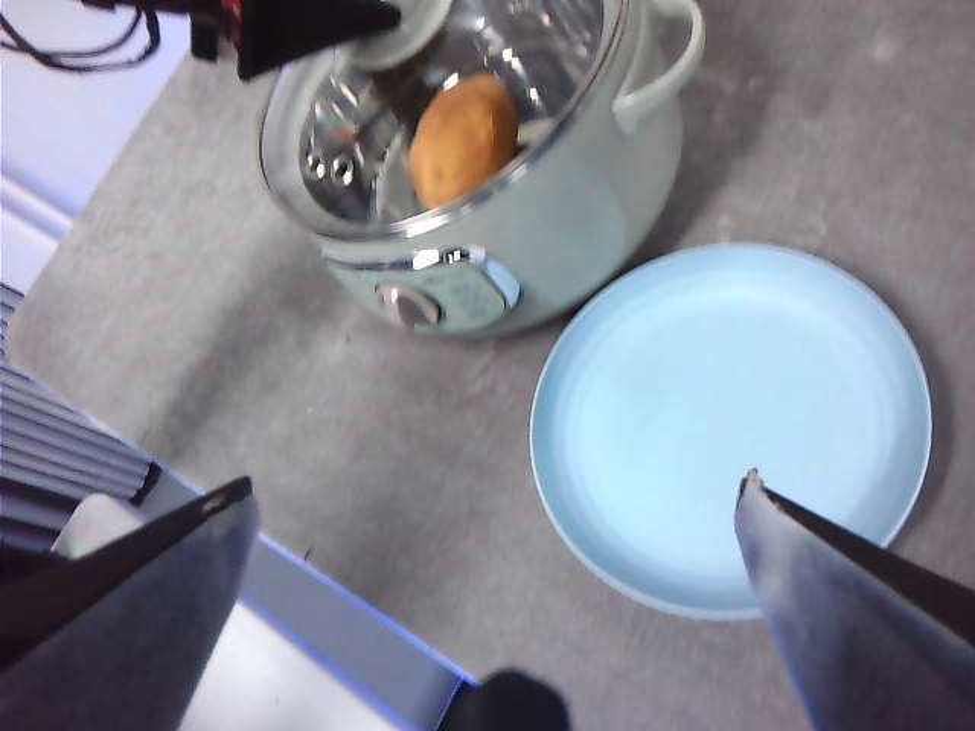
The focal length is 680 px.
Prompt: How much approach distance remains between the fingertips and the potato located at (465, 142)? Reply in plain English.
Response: The potato located at (465, 142) lies ahead of the gripper tips, along the gripper axis, by 12.4in.

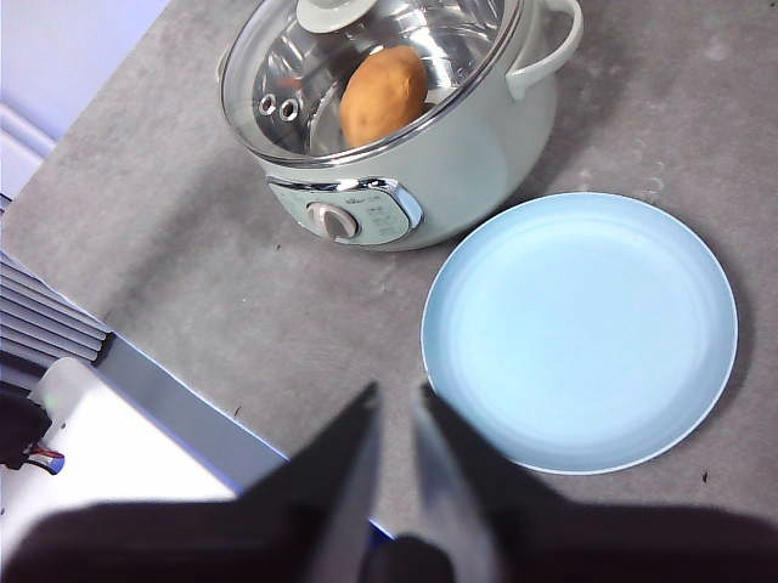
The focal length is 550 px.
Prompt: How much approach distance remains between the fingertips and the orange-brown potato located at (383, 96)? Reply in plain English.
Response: The orange-brown potato located at (383, 96) lies ahead of the gripper tips, along the gripper axis, by 12.8in.

